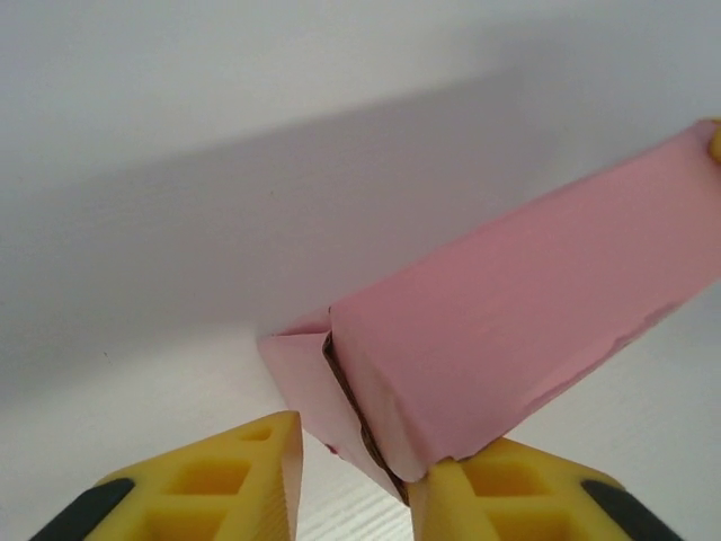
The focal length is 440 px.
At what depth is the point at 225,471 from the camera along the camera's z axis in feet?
0.234

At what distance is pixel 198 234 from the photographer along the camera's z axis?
7.19 inches

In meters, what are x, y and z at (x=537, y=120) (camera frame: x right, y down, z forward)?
(0.107, -0.088, 0.258)

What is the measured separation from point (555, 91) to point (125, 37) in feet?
0.769

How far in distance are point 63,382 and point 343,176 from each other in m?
0.140

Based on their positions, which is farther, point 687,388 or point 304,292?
point 687,388

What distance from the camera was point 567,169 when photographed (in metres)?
0.260

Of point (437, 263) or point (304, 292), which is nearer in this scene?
point (437, 263)

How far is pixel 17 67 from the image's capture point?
16.9 cm

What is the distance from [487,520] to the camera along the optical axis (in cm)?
5.6

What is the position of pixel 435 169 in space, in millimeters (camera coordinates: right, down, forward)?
(41, -52, 228)

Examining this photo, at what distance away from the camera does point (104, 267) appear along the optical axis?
169mm

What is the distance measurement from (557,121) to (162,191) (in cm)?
22.4

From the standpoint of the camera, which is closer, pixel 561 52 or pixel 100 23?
pixel 100 23

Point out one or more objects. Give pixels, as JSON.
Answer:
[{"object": "box", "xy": [530, 316]}]

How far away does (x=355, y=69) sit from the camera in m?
0.221

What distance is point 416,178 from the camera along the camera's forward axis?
0.223m

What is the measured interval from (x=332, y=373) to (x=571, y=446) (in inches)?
7.56
